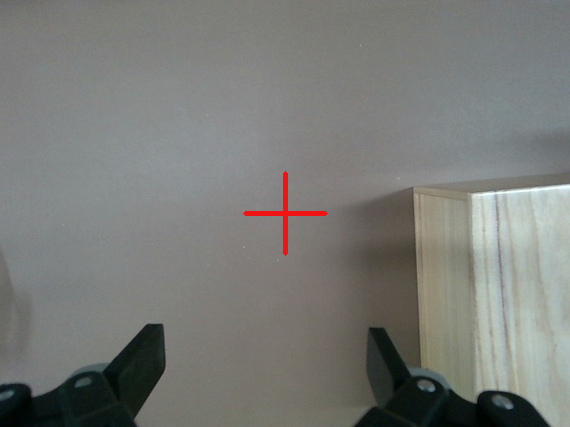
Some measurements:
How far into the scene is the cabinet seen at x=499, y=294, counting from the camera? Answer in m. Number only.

0.414

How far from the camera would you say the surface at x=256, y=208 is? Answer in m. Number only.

0.632

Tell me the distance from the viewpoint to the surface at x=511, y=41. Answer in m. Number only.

0.579

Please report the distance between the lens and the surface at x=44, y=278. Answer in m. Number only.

0.667

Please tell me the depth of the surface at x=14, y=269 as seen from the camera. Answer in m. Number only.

0.667

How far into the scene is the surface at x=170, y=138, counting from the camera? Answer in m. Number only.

0.624

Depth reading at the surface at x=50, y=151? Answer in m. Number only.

0.636

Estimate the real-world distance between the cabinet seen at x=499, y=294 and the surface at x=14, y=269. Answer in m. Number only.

0.828

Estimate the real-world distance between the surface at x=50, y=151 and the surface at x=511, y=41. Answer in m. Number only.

0.841

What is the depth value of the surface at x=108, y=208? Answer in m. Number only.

0.645

